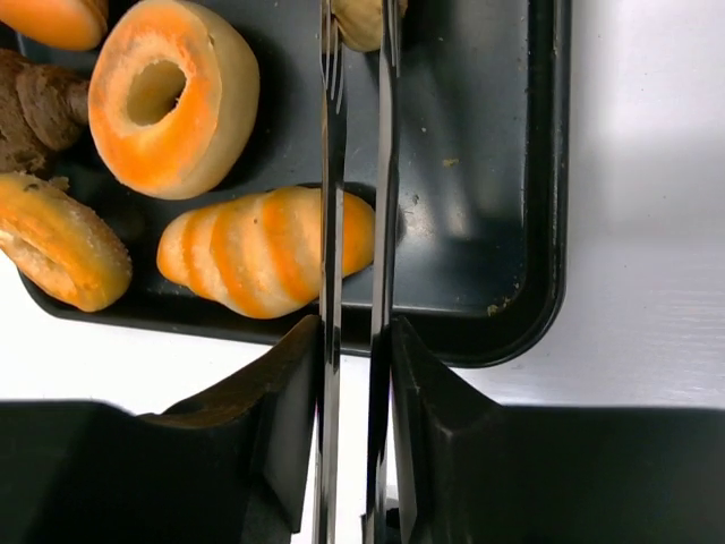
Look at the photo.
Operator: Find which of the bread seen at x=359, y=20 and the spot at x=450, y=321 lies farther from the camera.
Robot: the spot at x=450, y=321
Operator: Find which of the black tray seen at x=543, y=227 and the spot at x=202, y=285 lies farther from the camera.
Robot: the spot at x=202, y=285
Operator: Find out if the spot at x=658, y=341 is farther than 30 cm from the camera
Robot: nope
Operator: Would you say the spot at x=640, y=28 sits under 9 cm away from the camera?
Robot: nope
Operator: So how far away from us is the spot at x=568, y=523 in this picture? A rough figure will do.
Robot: approximately 3 cm
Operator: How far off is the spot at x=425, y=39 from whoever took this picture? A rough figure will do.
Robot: approximately 18 cm
